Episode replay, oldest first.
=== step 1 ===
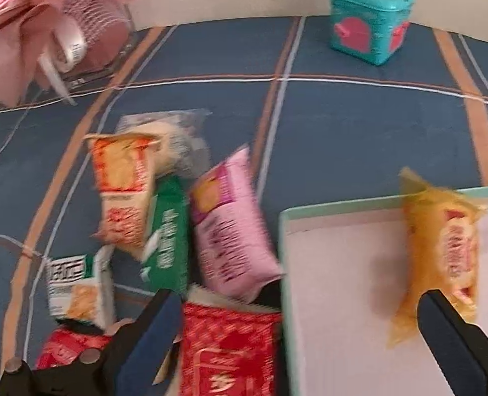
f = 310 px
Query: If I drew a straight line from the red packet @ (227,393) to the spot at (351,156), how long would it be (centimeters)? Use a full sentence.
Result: The actual distance between the red packet @ (227,393) and the spot at (351,156) is close to 19.6 centimeters.
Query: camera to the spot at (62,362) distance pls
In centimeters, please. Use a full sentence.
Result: Along the camera's viewing axis, the spot at (62,362) is 15.3 centimeters out.
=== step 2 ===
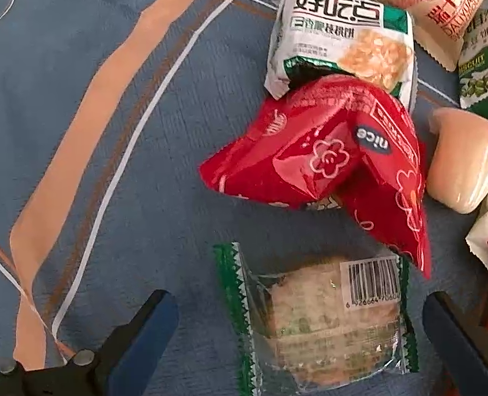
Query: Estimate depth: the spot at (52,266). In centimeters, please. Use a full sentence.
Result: The estimated depth of the spot at (52,266) from the camera is 12.8 centimeters.
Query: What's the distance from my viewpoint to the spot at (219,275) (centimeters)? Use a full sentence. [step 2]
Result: The spot at (219,275) has a depth from the camera of 12.1 centimeters.
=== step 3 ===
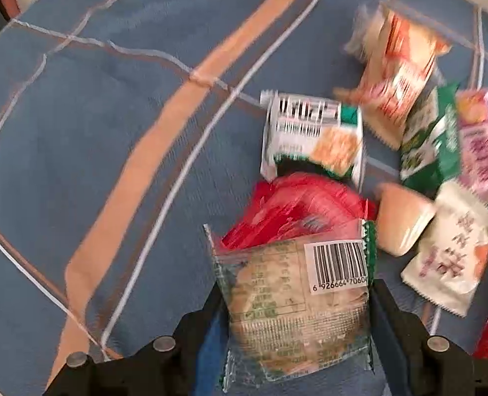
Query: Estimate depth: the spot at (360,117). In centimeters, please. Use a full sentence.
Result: Along the camera's viewing axis, the spot at (360,117) is 18.8 centimeters out.
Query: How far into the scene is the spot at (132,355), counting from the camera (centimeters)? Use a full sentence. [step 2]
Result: The spot at (132,355) has a depth from the camera of 7.5 centimeters.
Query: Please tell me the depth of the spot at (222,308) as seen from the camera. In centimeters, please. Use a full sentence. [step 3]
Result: Seen from the camera, the spot at (222,308) lies at a depth of 9.9 centimeters.
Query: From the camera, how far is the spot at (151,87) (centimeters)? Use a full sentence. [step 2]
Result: The scene depth at the spot at (151,87) is 14.0 centimeters.
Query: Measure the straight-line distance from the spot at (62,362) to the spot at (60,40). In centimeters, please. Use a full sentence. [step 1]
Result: Going straight from the spot at (62,362) to the spot at (60,40) covers 29.8 centimeters.
